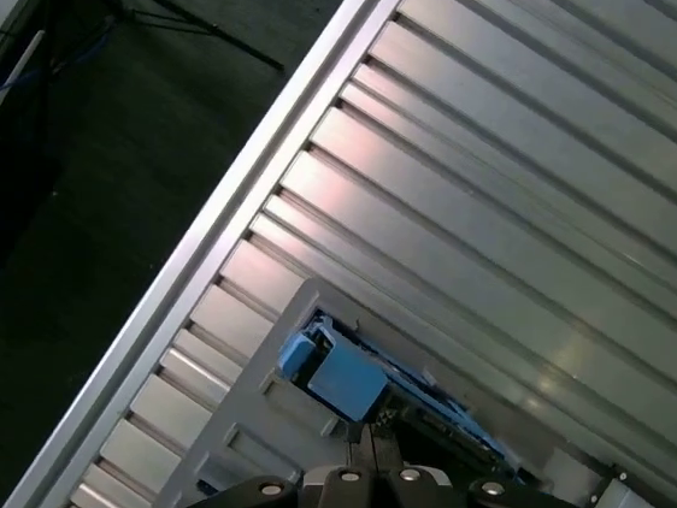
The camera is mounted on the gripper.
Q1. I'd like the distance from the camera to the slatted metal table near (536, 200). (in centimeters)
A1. Maybe 35 centimeters.

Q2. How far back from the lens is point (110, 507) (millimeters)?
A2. Roughly 343 millimeters from the viewpoint.

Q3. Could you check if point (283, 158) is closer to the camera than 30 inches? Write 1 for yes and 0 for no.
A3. 1

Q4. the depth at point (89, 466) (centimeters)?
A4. Its depth is about 35 centimeters.

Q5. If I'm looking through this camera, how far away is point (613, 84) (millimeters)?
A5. Depth: 353 millimeters.

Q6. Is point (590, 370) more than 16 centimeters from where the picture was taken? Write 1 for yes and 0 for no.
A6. 1

